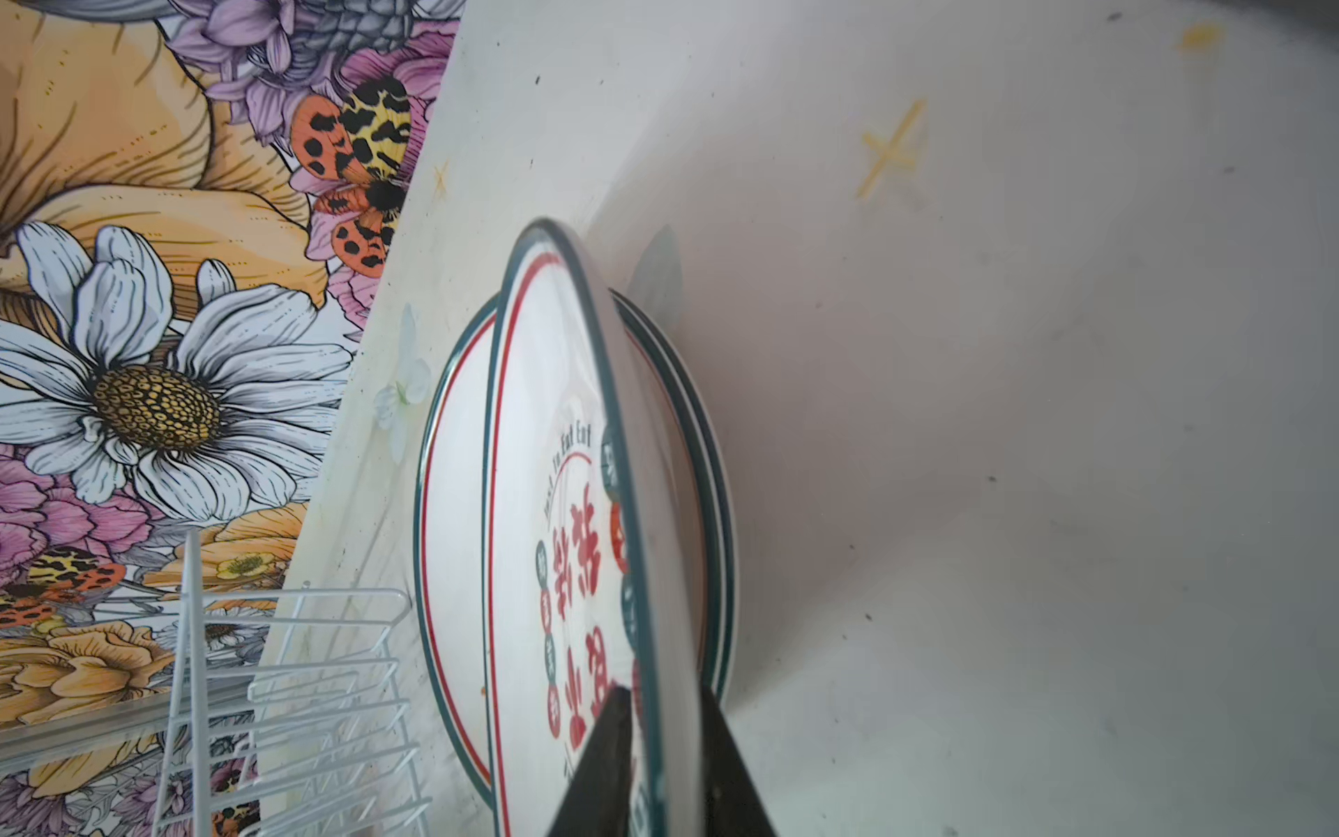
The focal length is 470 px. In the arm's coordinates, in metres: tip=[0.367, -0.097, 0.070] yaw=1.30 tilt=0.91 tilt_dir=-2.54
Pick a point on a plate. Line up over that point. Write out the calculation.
Plate: pixel (448, 507)
Spot straight below the gripper: (791, 638)
Gap right in the image: about -0.179 m
Gap up in the image: about 0.029 m
Image right, in the arm's axes = (cos(yaw), sin(yaw)) = (cos(1.30), sin(1.30)) = (0.267, 0.964)
Image up, in the arm's axes = (-sin(yaw), cos(yaw)) = (-0.964, 0.267)
Move = gap right * image right + gap up * image up = -0.179 * (0.267, 0.964) + 0.029 * (-0.964, 0.267) = (-0.076, -0.165) m
Goal = tip + move = (0.367, -0.097) + (-0.076, -0.165) = (0.291, -0.262) m
Distance to move = sqrt((-0.076)^2 + (-0.165)^2) = 0.182 m
Lined up already (within 0.02 m)? 0.182 >= 0.02, so no
